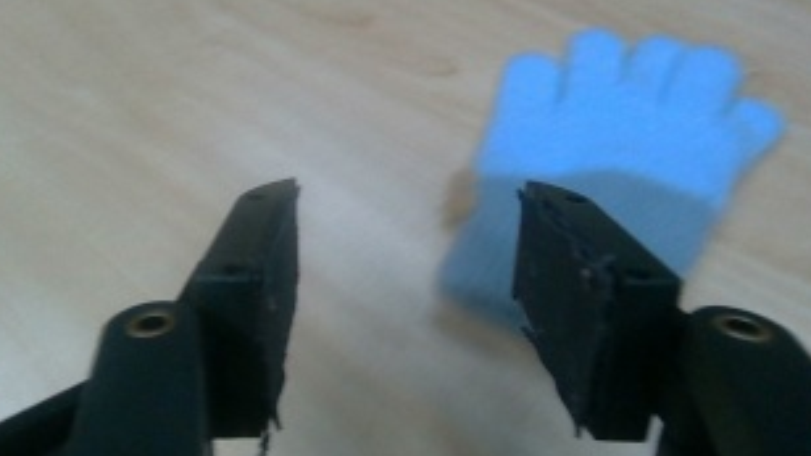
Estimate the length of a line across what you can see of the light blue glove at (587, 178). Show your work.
Physical size ≈ 7.1 cm
Edge pixels: (482, 143), (714, 221)
Apparent size = √((714 - 482)² + (221 - 143)²) = 245 px
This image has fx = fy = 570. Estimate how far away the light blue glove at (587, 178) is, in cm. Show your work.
Distance from the camera = focal length · physical size / apparent size = 570 · 7.1 / 245 = 16.5 cm
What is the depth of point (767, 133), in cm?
18.4
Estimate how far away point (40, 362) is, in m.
0.16
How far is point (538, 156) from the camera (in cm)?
18.1
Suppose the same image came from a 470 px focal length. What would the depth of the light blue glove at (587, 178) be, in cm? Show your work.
Distance from the camera = focal length · physical size / apparent size = 470 · 7.1 / 245 = 13.6 cm
